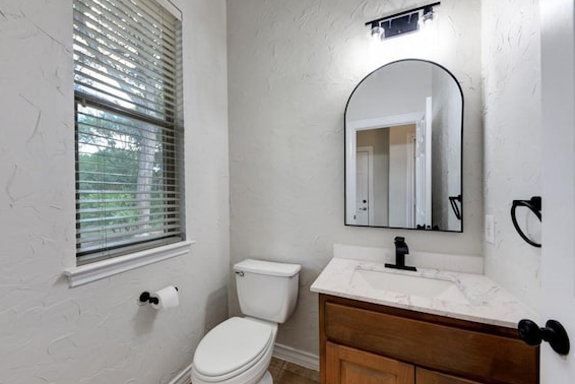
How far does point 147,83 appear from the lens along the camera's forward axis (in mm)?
1311

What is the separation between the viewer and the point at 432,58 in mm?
1369

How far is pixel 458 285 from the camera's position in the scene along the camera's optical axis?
3.74ft

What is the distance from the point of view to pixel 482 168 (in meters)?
1.27

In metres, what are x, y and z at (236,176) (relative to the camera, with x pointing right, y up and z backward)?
(-0.40, 0.12, -1.85)

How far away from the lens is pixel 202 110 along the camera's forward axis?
163cm

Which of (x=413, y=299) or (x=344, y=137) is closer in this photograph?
(x=413, y=299)

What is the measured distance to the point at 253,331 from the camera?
4.35ft

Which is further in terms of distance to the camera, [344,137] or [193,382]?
[344,137]

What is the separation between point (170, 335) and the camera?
136 cm

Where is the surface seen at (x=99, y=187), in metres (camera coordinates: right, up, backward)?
(-0.87, 0.02, -1.07)

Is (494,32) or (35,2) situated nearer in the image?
(35,2)

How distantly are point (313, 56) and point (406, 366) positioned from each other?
1.71 metres

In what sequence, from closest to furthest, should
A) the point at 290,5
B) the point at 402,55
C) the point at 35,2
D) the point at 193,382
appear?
the point at 35,2, the point at 193,382, the point at 402,55, the point at 290,5

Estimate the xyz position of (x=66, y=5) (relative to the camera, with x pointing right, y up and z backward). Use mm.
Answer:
(-883, 739, -945)

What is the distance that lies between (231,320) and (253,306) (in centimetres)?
16

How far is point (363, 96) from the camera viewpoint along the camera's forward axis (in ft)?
4.87

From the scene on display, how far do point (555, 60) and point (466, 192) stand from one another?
84cm

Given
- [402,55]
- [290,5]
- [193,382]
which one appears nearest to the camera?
[193,382]

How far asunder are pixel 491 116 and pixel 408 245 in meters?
0.74

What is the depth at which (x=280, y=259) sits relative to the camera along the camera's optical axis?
1.70 metres

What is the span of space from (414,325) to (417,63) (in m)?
1.30

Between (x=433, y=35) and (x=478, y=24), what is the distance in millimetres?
196
